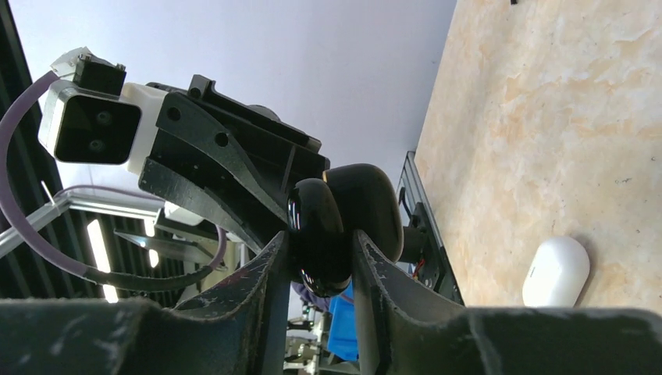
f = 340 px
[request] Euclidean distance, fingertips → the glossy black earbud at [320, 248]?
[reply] 1.2 centimeters from the fingertips.
